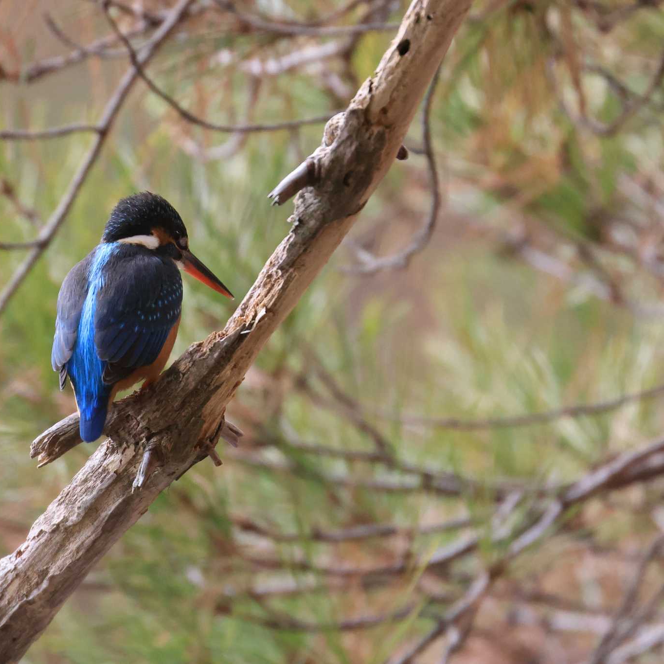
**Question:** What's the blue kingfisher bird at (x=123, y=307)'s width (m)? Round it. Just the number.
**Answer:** 0.06

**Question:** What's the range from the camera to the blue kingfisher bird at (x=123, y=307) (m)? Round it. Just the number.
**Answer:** 0.65

